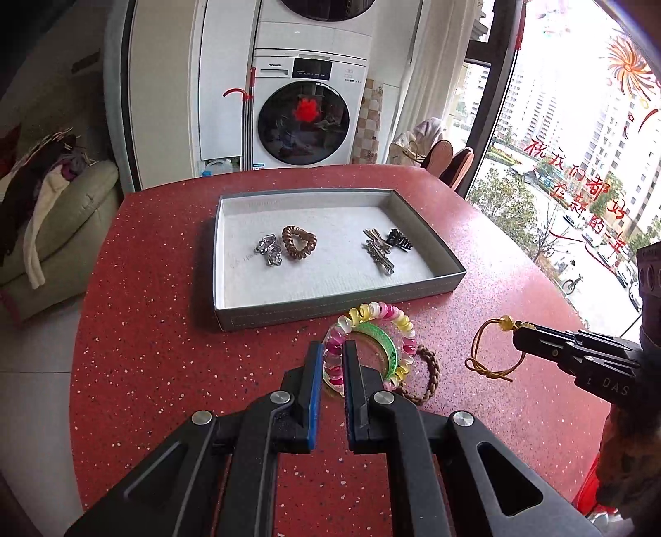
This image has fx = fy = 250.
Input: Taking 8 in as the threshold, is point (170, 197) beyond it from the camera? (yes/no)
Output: yes
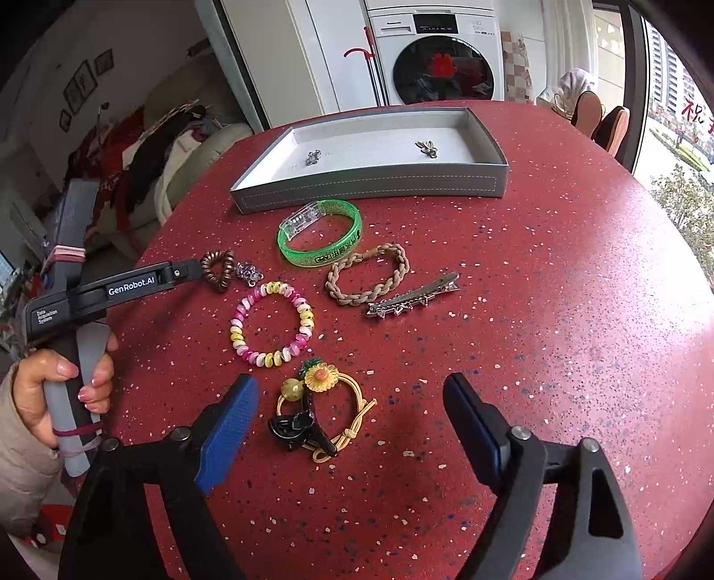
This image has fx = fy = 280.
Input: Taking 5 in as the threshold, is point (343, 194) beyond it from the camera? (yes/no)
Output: yes
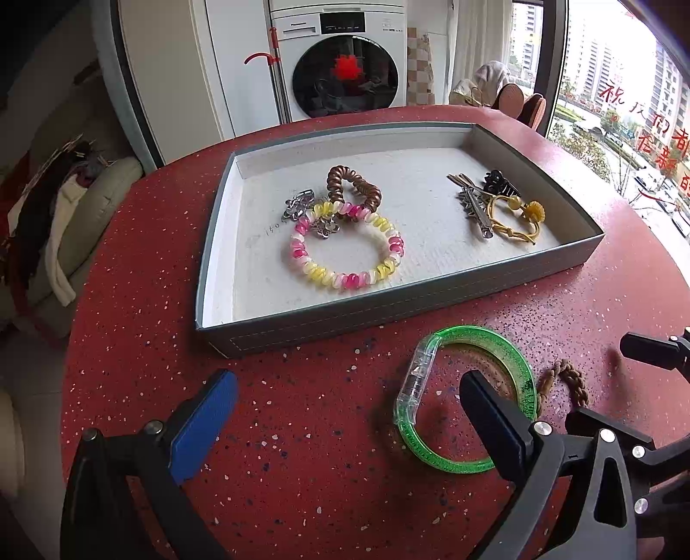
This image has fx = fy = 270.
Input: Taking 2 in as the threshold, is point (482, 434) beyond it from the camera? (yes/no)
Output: yes
